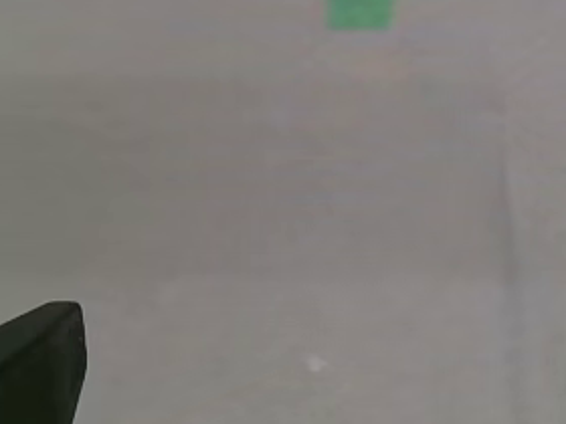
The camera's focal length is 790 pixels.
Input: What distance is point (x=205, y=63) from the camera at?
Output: about 0.322 metres
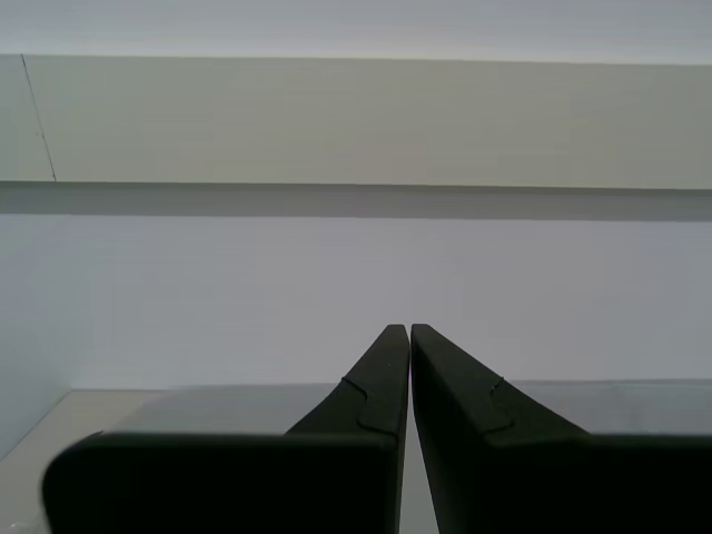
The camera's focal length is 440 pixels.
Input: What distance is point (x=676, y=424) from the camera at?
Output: about 0.529 metres
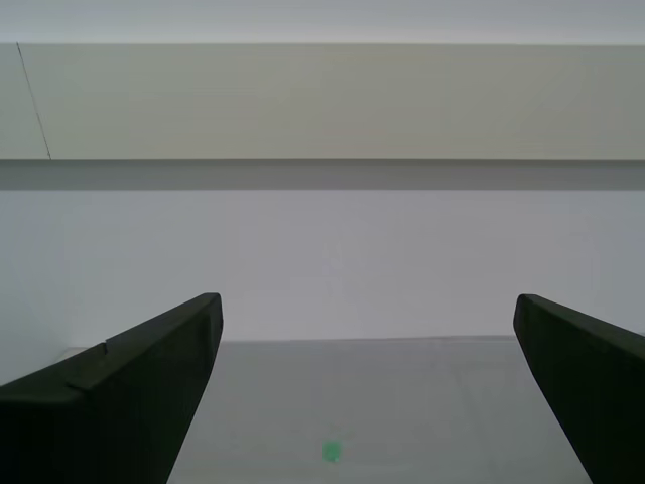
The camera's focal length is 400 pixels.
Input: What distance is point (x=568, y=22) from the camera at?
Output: about 0.428 metres
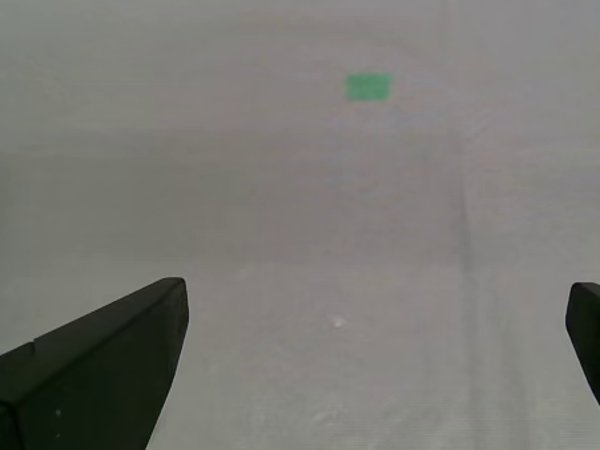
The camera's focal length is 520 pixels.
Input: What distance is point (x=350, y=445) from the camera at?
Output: about 0.257 metres
